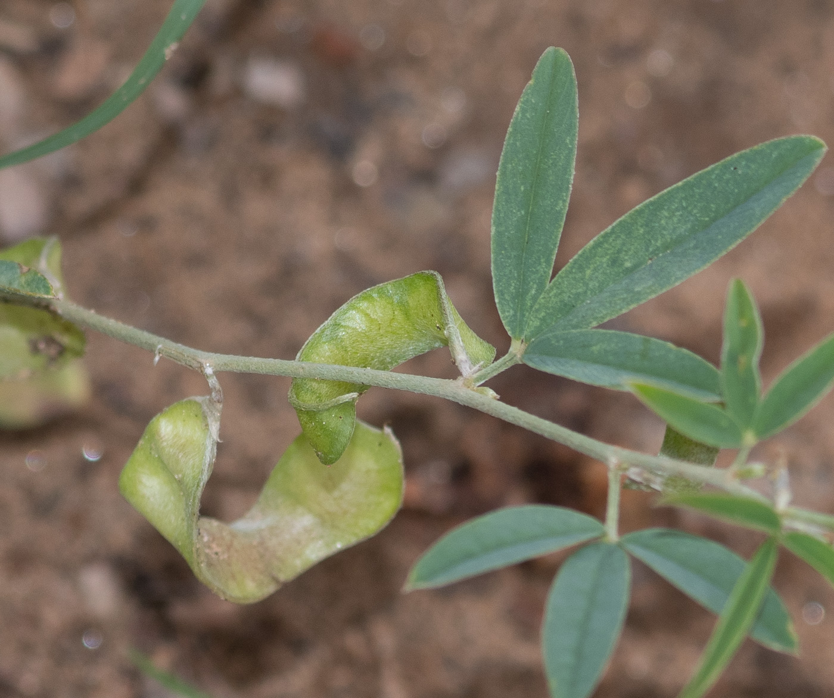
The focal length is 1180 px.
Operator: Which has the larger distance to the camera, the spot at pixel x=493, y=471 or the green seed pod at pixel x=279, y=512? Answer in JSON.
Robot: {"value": "spot at pixel x=493, y=471"}
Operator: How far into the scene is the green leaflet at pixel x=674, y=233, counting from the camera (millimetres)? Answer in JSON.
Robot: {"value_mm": 79}
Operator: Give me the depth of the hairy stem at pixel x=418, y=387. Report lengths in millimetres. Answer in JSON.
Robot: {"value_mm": 78}
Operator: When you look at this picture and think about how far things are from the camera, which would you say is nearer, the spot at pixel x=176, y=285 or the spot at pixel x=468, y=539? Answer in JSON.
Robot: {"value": "spot at pixel x=468, y=539"}
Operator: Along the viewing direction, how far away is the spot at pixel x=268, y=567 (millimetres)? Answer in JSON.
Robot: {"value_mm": 88}
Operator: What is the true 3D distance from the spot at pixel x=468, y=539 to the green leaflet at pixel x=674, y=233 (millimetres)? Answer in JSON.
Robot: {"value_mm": 25}
